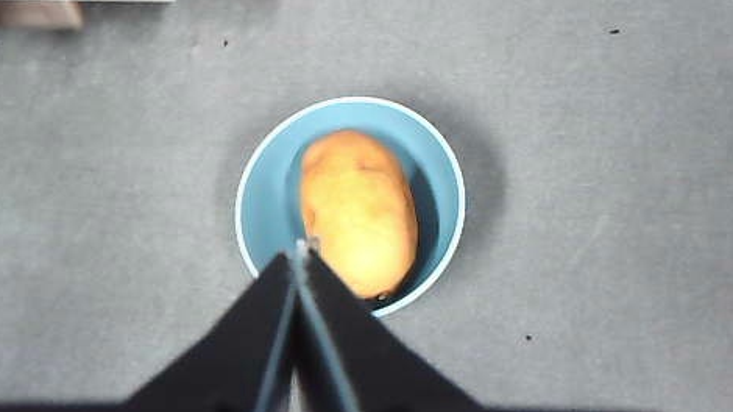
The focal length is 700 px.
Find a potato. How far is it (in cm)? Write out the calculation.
Position in the image: (359, 209)
Opposite edges: (331, 132), (386, 297)
Apparent size = sqrt((386 - 331)^2 + (297 - 132)^2) = 174 px
Actual size: about 9.2 cm
Distance from the camera = focal length * actual size / apparent size = 700 * 9.2 / 174 = 37.0 cm
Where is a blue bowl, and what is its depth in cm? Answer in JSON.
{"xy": [440, 183], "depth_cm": 37.1}
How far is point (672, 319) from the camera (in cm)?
35.2
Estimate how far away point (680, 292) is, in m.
0.36
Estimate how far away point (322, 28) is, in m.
0.47
